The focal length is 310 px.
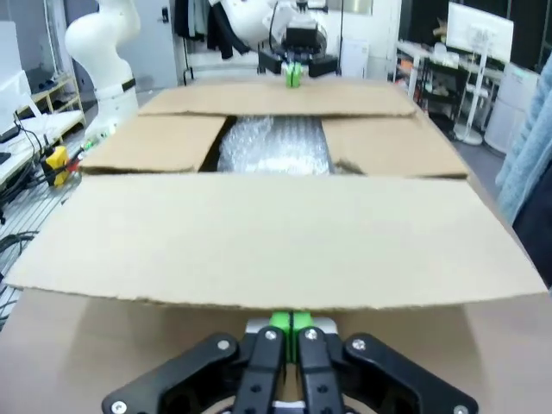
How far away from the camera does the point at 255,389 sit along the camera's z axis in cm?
8.1

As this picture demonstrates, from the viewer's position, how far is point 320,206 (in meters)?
0.198

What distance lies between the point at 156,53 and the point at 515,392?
13.766 ft

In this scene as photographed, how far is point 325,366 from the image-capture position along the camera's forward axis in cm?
8.8

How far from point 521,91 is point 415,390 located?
306.6 centimetres

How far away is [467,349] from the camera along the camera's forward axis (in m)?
0.215

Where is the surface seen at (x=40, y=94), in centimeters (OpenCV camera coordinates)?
(-221.6, -113.7, 212.7)

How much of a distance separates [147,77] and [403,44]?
3.147 metres

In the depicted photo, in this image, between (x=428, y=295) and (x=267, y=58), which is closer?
(x=428, y=295)

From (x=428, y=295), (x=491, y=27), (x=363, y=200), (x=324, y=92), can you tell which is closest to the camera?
(x=428, y=295)

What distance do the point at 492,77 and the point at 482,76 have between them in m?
0.267

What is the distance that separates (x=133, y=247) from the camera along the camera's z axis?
156 mm

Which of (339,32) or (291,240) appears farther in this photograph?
(339,32)

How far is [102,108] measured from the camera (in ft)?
2.250

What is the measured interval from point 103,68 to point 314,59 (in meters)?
0.520

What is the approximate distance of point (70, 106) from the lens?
2789 millimetres

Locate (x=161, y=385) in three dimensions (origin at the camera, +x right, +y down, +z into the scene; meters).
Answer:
(-0.033, 0.050, 0.076)

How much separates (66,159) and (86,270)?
735mm

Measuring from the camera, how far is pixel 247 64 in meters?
3.710

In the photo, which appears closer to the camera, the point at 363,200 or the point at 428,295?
the point at 428,295

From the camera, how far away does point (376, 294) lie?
133 millimetres

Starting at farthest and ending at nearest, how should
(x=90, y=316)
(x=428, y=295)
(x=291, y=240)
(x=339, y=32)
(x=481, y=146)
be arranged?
(x=339, y=32) → (x=481, y=146) → (x=90, y=316) → (x=291, y=240) → (x=428, y=295)

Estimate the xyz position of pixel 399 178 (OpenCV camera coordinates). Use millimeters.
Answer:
(97, -29, 228)
